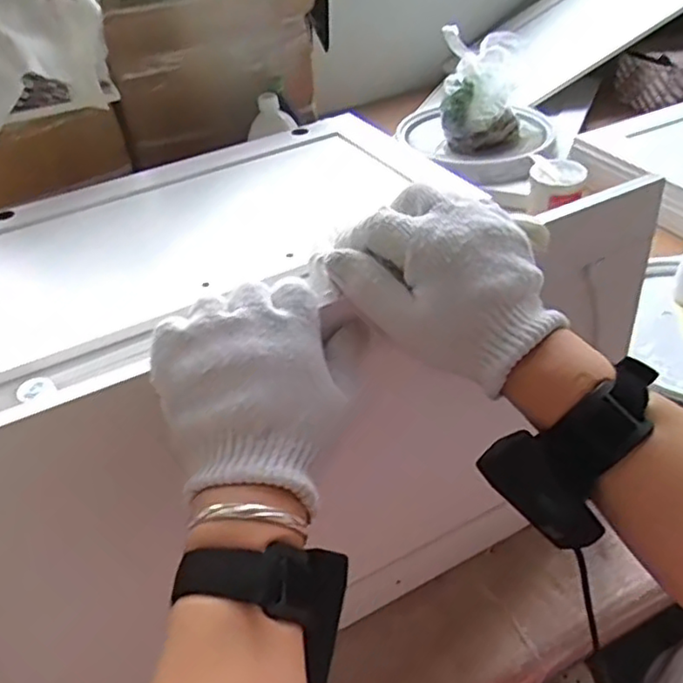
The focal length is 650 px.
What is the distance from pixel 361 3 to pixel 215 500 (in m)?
1.451

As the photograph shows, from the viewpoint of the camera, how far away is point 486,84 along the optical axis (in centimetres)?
118.0

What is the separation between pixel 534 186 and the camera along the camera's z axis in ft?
3.464

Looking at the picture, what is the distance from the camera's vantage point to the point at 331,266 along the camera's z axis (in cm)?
38.3

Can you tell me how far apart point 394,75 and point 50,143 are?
0.894 metres

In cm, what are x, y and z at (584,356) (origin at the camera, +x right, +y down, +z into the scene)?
(13.6, 0.9, 36.8)

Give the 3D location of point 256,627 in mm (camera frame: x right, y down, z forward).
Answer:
(-38, 128, 289)

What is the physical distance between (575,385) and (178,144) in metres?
0.902

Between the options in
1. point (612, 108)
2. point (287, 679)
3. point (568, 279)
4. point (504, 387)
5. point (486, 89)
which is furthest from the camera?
point (612, 108)

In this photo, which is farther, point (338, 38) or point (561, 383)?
point (338, 38)

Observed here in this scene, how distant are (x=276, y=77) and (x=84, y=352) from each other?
65.2 centimetres

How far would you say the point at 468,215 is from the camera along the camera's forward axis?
1.249ft

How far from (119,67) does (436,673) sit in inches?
37.68

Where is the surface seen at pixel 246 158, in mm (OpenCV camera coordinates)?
(-138, -265, 956)

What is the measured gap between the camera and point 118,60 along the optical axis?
3.358 ft

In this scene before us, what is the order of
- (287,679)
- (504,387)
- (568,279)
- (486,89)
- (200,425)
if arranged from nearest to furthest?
(287,679) → (200,425) → (504,387) → (568,279) → (486,89)

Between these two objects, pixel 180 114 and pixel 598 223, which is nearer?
pixel 598 223

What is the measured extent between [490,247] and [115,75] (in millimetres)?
879

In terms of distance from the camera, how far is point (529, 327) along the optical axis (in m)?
0.365

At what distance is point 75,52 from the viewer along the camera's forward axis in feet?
2.943

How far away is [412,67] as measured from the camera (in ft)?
5.173

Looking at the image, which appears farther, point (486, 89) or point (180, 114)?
point (486, 89)

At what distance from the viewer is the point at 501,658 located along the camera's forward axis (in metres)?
0.546
